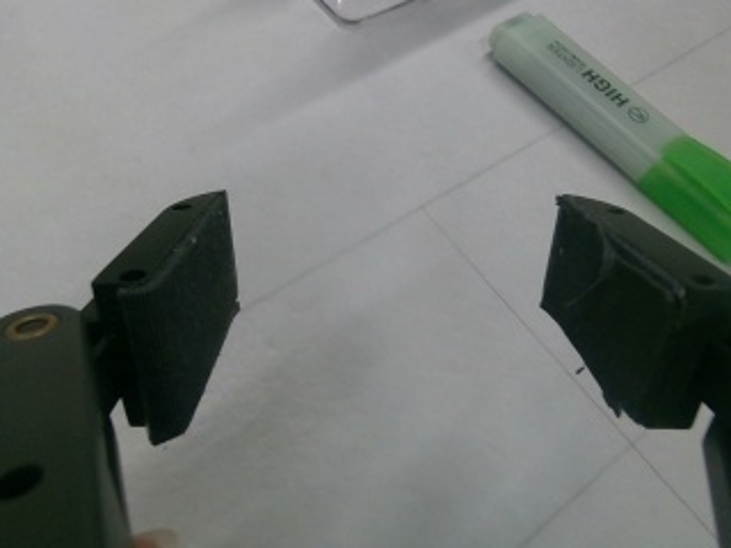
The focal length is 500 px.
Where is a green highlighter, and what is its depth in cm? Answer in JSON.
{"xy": [707, 192], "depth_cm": 15.8}
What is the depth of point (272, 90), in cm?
18.9
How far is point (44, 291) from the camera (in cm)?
14.6
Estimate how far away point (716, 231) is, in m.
0.158
